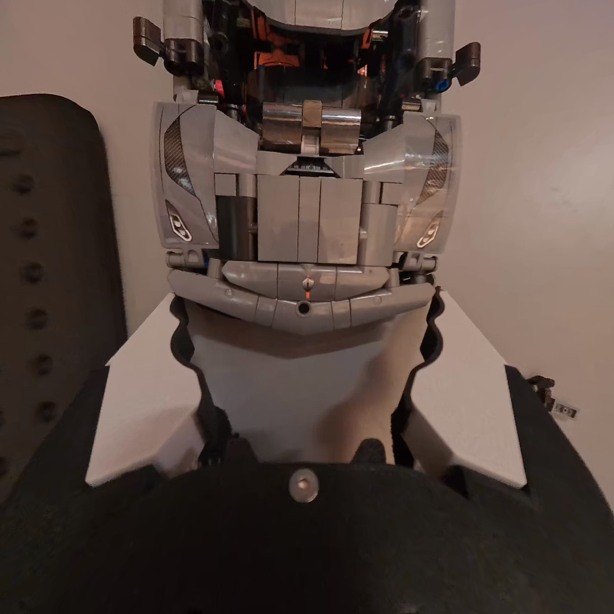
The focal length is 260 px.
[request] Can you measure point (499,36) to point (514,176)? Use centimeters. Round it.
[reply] Around 9cm.
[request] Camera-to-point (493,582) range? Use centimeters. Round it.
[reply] Around 4cm.
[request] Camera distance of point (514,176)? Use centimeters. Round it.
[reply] Around 16cm.
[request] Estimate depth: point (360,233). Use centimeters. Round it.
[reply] Around 10cm.
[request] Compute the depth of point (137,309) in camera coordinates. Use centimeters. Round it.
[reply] Around 14cm.
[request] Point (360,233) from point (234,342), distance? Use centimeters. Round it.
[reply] Around 9cm.
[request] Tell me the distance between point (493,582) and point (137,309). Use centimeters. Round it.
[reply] Around 17cm.
